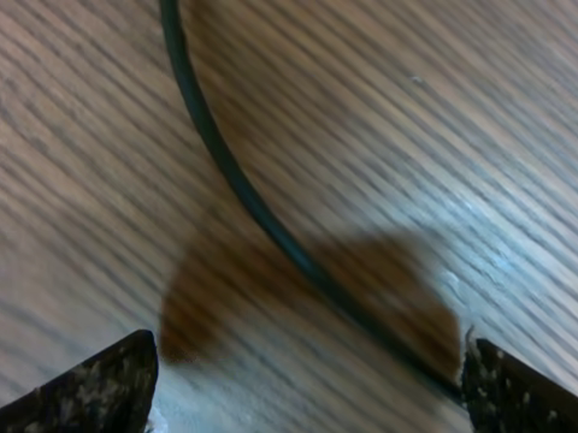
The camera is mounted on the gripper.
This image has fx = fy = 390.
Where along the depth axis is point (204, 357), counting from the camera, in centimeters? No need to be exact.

Close to 10 cm.

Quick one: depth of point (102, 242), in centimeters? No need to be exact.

Roughly 10 cm from the viewpoint.

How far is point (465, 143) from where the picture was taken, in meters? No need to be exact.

The camera is 0.09 m from point (465, 143).

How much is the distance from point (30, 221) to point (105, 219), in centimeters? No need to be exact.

Close to 2 cm.

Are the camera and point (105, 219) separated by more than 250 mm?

No.

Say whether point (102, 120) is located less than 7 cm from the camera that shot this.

No.

